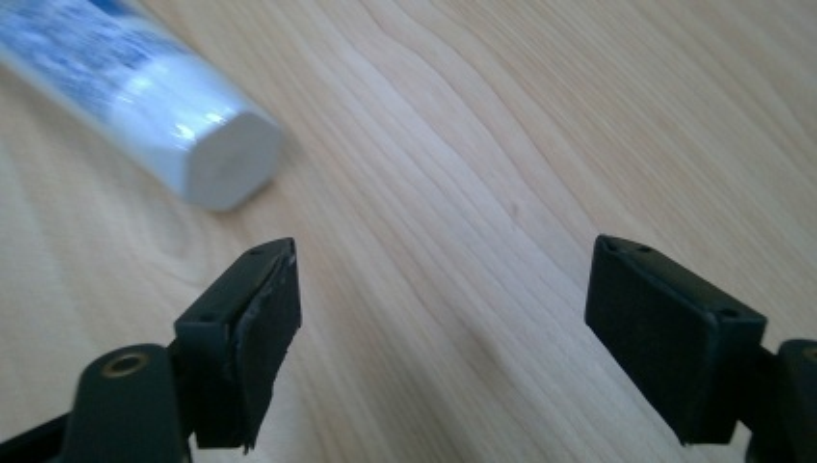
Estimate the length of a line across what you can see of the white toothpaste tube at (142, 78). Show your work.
Physical size ≈ 3.6 cm
Opposite edges: (102, 133), (174, 37)
Apparent size = √((174 − 102)² + (133 − 37)²) = 120 px
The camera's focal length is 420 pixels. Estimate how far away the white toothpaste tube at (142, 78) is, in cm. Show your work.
Distance from the camera = focal length × physical size / apparent size = 420 × 3.6 / 120 = 12.6 cm
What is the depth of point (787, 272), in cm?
15.4
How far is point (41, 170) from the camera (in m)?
0.148
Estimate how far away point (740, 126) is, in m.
0.175
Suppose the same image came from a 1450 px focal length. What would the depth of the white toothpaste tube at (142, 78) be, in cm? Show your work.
Distance from the camera = focal length × physical size / apparent size = 1450 × 3.6 / 120 = 43.5 cm
